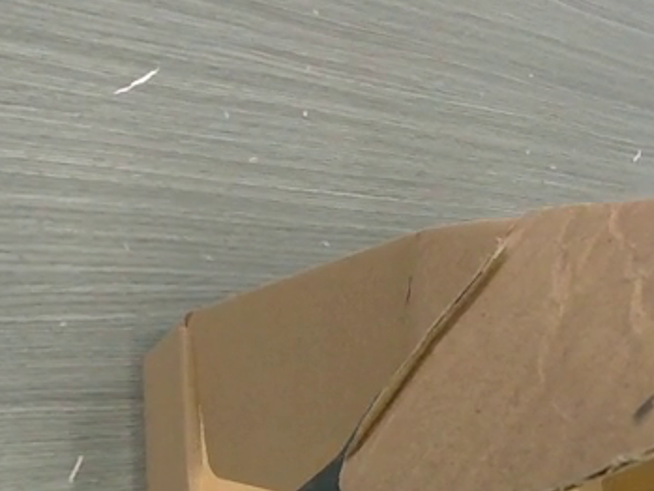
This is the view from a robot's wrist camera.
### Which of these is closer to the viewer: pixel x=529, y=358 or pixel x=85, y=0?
pixel x=529, y=358

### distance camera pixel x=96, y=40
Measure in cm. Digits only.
35.4

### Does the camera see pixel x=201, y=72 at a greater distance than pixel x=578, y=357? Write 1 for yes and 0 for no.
1

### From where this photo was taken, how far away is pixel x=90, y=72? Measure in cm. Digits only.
34.8

